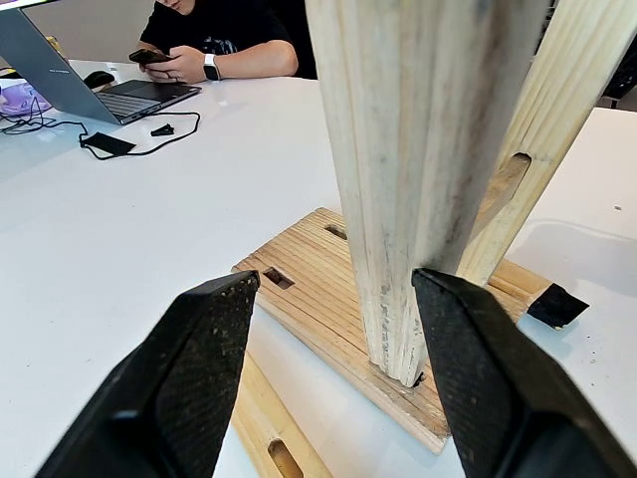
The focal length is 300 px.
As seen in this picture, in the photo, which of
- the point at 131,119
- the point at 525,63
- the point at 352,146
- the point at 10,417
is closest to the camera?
the point at 525,63

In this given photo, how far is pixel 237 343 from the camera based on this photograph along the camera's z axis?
0.09 meters

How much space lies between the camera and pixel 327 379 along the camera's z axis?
218 mm

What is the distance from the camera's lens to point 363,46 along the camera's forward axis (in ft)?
0.20

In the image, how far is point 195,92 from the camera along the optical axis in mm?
760

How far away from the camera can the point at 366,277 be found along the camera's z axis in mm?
121

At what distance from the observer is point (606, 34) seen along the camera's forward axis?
10.3cm

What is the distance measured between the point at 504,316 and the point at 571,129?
10.5 centimetres

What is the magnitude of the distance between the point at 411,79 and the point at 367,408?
19.8 cm

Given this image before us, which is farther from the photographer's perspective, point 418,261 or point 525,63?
point 418,261

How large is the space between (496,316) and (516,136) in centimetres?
10.5

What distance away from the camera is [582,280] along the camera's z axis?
0.28 meters

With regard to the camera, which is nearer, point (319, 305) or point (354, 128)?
point (354, 128)

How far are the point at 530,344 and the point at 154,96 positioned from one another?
36.17 inches

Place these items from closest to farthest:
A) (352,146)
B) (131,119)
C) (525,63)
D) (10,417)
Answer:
(525,63), (352,146), (10,417), (131,119)

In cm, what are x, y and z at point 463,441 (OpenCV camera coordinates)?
(3.1, 4.2, 6.8)

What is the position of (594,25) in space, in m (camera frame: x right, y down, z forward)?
(0.095, -0.083, 0.104)

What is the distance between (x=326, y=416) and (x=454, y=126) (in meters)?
0.19

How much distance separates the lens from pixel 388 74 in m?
0.06

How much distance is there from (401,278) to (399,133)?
5.2 cm

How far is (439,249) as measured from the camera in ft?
0.29

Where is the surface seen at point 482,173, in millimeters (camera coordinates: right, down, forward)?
(37, -20, 72)

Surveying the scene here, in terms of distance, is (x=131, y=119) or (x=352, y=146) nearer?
(x=352, y=146)
